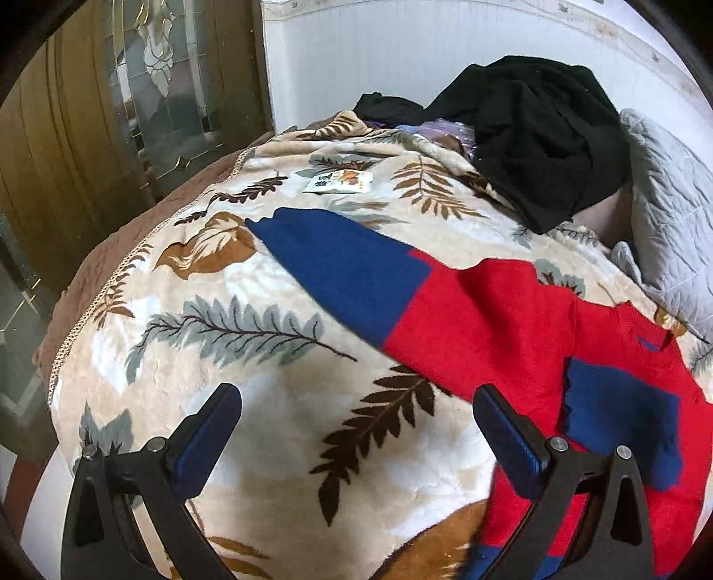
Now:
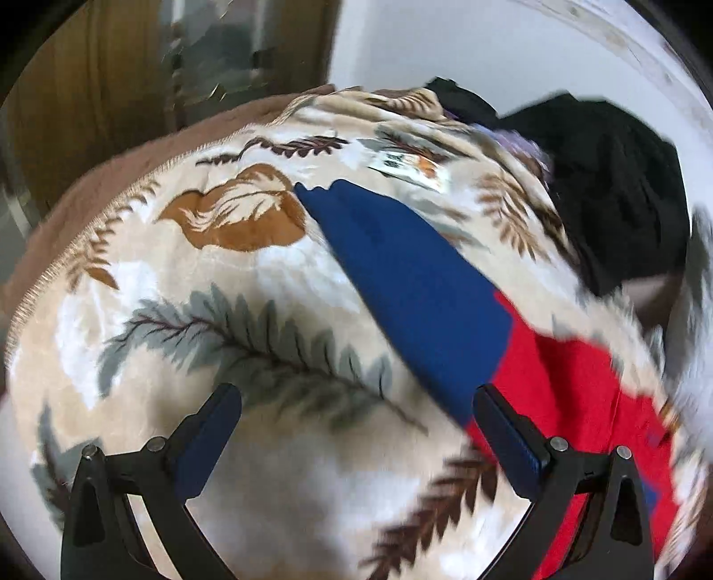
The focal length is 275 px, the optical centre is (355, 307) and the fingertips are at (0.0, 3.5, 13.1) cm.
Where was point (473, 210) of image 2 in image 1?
[392, 197]
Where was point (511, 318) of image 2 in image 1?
[428, 266]
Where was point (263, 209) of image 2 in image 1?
[224, 242]
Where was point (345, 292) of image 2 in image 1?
[285, 279]
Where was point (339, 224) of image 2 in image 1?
[278, 238]
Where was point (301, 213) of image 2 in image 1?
[251, 238]
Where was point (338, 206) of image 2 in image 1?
[278, 226]
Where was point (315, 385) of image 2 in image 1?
[268, 340]
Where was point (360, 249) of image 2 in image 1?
[294, 250]
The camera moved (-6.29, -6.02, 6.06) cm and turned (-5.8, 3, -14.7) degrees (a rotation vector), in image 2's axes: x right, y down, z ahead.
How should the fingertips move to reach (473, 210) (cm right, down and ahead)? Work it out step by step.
Match in image 1: (392, 197)
Lens distortion: too large to triangulate
Depth by eye ≈ 28.8 cm
Right of the camera ≈ 14.0 cm
Down from the camera ≈ -11.4 cm
From the fingertips = (right, down, depth) - fingertips = (14.0, -11.4, 28.8) - (0.0, 3.5, 13.1) = (14.0, -14.9, 15.7) cm
Is that point where the fingertips would close? no
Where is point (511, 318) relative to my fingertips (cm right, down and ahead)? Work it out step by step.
Match in image 1: (428, 266)
Lens distortion: too large to triangulate
Depth by eye ≈ 20.7 cm
Right of the camera ≈ 13.3 cm
Down from the camera ≈ 0.9 cm
From the fingertips = (right, down, depth) - fingertips = (13.3, 0.9, 20.7) - (0.0, 3.5, 13.1) = (13.3, -2.6, 7.6) cm
Is that point where the fingertips would close? no
